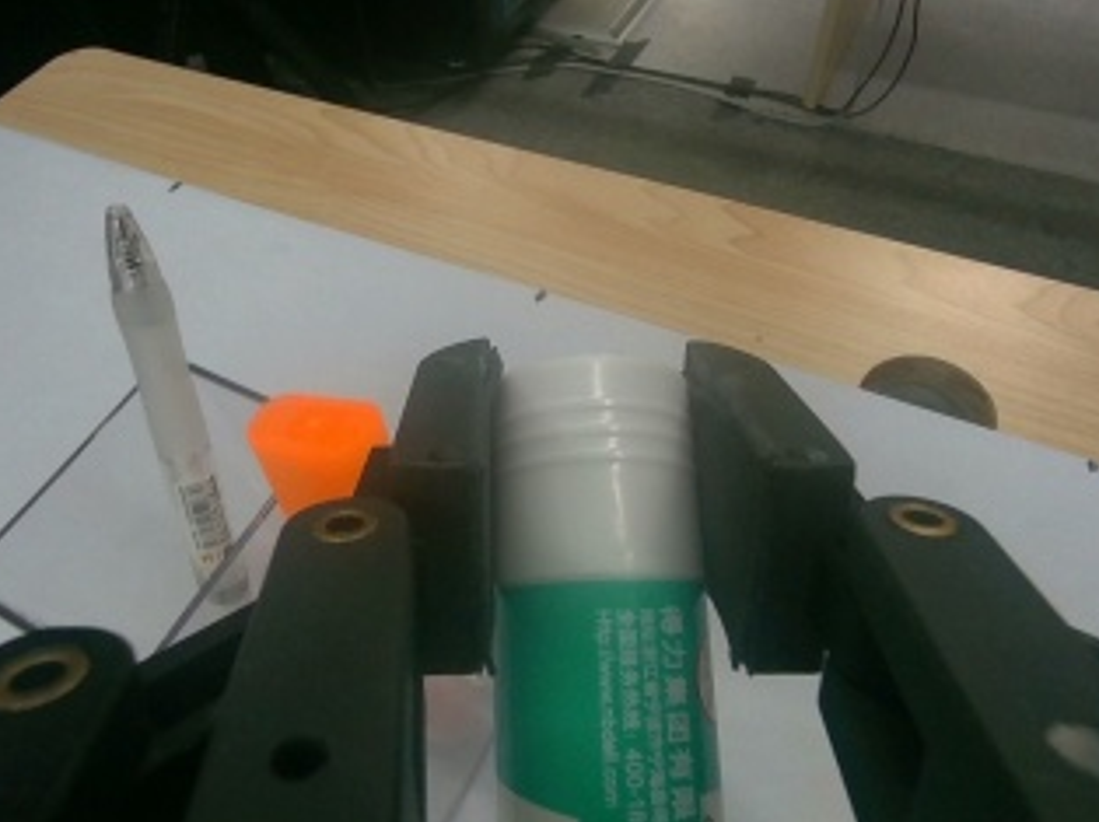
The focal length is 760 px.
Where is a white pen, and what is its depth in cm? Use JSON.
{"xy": [141, 292], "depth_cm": 15.3}
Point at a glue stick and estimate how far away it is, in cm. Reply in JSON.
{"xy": [603, 718], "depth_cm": 8.3}
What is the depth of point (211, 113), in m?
0.440
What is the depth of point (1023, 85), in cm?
145.5
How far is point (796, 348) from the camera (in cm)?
31.2
